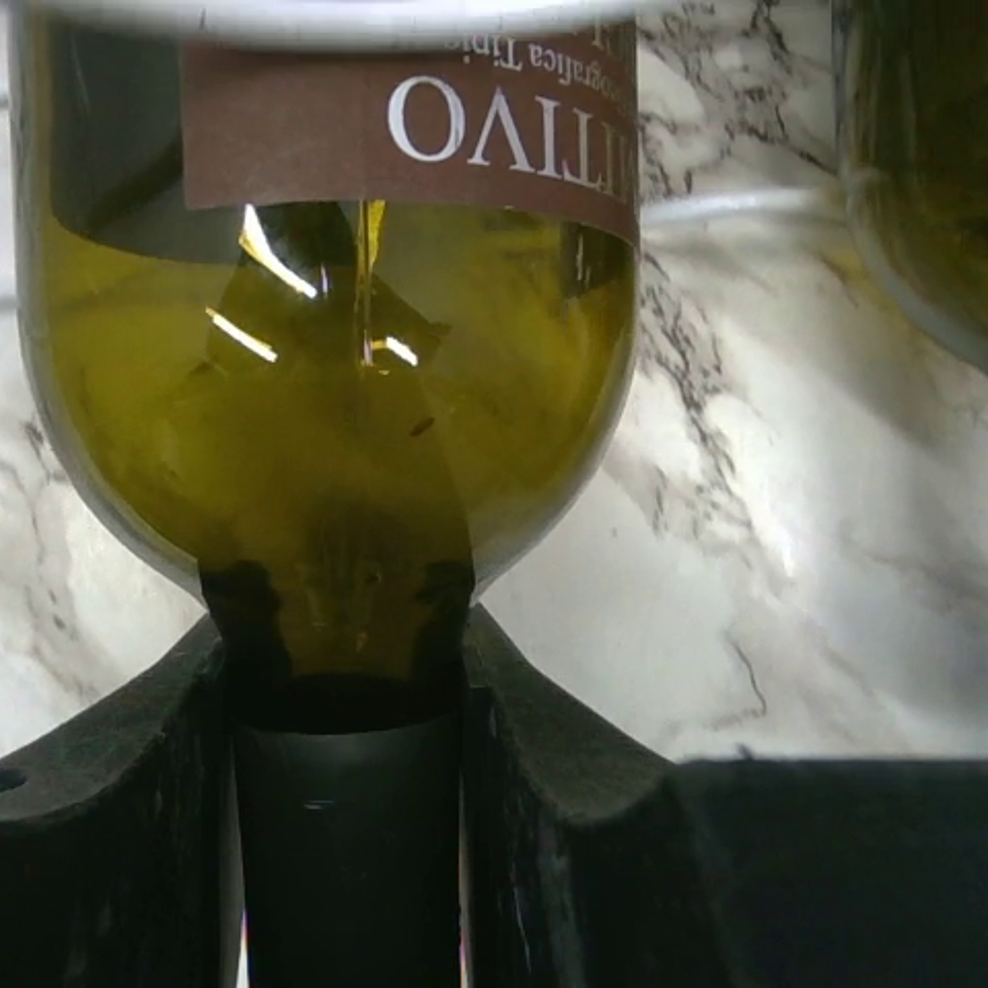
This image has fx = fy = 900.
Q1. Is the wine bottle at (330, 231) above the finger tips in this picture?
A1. yes

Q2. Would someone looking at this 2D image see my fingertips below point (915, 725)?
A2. no

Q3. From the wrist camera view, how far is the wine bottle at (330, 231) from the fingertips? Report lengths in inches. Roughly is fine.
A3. approx 3 in

